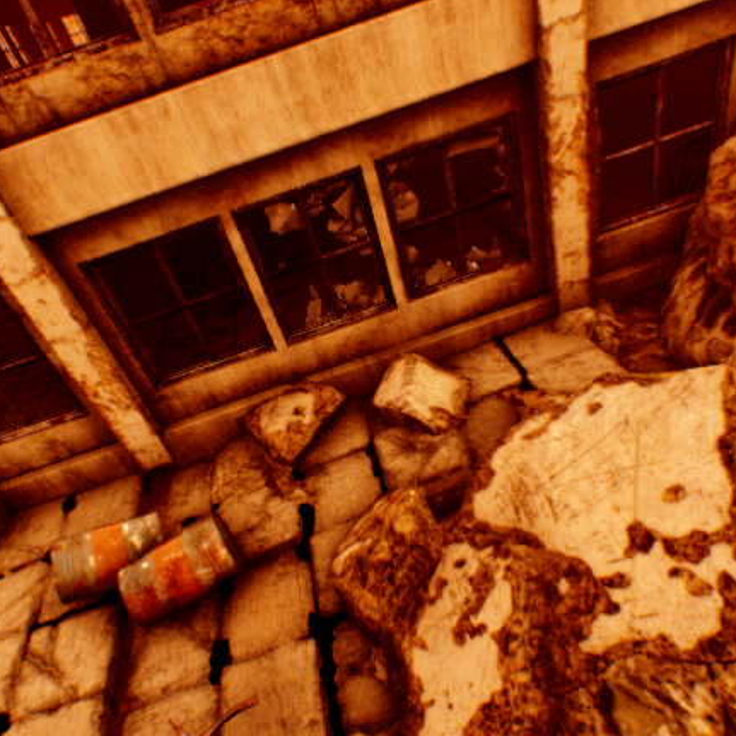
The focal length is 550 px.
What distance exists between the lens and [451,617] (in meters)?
3.52

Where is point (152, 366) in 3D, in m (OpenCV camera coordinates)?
(-2.31, -0.02, 5.74)

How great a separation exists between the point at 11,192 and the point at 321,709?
182 inches

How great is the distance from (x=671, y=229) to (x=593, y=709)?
5.07 m

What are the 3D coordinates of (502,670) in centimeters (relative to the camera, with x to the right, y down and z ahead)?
(75, 169, 309)

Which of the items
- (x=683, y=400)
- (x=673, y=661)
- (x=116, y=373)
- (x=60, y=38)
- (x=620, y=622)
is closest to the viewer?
(x=673, y=661)

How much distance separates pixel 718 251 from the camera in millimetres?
4829

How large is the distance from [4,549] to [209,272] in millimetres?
5220

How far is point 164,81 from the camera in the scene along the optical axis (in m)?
4.29

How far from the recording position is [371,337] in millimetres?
6037

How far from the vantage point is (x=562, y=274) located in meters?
5.88

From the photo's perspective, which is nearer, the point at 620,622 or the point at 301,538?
the point at 620,622

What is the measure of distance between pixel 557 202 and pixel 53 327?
4952mm

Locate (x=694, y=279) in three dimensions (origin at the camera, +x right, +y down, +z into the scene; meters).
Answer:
(3.02, -0.83, 5.21)

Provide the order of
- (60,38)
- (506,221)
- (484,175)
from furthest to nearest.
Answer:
(60,38), (484,175), (506,221)

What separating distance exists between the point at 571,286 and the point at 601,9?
8.25 ft

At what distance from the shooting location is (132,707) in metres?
4.21

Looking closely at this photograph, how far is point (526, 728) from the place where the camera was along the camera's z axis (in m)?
2.93

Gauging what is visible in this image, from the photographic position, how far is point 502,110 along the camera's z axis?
5.01 m

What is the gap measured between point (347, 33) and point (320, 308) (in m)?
3.55

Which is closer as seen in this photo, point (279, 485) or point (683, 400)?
point (683, 400)

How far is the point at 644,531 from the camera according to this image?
3.19m

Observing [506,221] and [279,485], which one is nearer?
[279,485]
